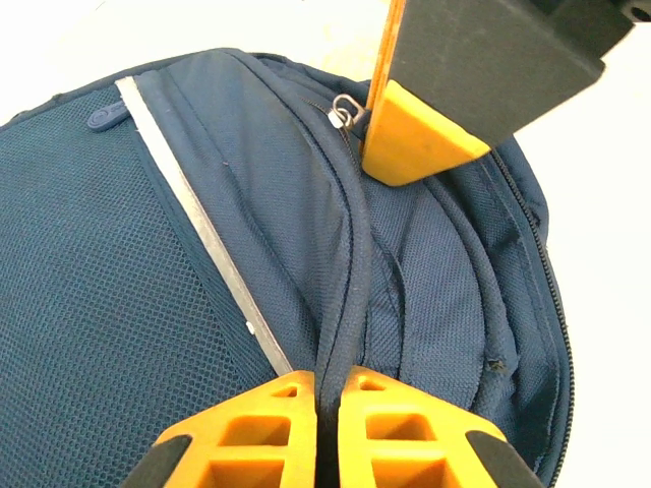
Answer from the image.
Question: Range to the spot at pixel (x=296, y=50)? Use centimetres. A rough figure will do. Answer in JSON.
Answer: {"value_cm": 36}

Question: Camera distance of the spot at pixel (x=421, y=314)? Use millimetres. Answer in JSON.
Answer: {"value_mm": 115}

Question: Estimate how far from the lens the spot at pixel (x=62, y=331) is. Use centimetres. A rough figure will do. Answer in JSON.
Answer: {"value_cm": 13}

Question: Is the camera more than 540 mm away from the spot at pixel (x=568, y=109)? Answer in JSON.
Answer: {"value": false}

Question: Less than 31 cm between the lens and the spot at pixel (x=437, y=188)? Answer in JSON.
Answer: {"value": true}

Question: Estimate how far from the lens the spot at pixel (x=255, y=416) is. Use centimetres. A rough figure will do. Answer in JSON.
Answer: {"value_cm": 7}

